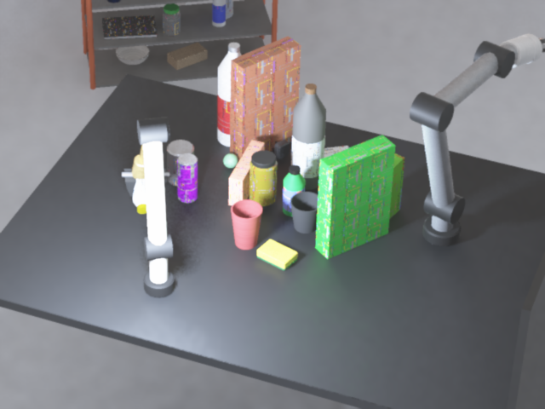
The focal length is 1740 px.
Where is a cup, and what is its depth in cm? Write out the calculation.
Pixel: (305, 211)
Edges: (304, 192), (304, 233)
Apparent size = 233 - 192 = 41 px
Physical size: about 10.9 cm
Depth = focal length * physical size / apparent size = 1740 * 10.9 / 41 = 462.6 cm
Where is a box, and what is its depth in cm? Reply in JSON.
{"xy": [243, 174], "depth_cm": 464.0}
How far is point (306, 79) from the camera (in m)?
6.444
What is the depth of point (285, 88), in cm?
477.6
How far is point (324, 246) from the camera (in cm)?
450.4
